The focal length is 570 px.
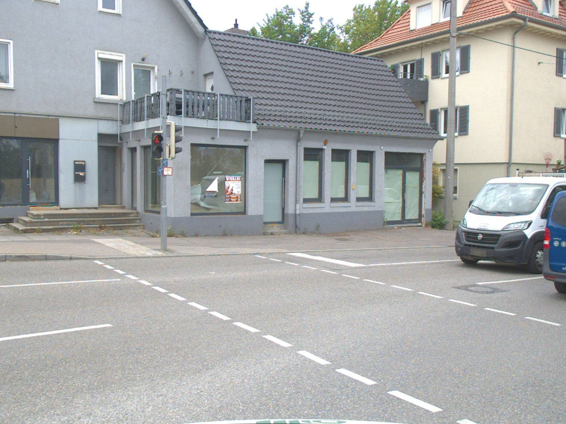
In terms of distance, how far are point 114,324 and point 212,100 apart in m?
11.9

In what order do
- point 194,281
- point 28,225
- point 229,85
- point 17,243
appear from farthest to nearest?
point 229,85, point 28,225, point 17,243, point 194,281

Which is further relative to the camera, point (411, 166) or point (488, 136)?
point (488, 136)

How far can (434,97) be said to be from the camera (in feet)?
98.6

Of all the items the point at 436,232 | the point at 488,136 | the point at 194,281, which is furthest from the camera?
the point at 488,136

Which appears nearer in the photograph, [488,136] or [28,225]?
[28,225]

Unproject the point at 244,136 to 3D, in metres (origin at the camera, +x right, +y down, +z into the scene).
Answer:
(-1.25, -2.35, 18.69)

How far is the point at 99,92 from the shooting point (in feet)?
66.0

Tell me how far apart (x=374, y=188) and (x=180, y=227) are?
27.3 ft

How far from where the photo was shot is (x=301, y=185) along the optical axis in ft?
65.9

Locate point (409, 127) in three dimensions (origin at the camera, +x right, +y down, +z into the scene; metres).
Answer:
(5.16, -3.29, 23.41)

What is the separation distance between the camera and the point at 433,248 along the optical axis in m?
18.4

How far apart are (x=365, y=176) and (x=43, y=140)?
1175 cm

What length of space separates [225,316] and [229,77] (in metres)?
14.0

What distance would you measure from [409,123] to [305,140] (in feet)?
19.4

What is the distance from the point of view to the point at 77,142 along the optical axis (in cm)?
1964

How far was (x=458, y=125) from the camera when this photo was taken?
2895cm

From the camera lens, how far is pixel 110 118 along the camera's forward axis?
2037cm

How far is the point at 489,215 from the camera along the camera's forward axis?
13768mm

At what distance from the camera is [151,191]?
2178cm

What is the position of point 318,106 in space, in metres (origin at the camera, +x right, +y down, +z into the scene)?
(1.35, -3.81, 21.58)

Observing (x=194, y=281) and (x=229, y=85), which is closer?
(x=194, y=281)

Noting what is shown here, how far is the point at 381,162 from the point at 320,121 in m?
3.31
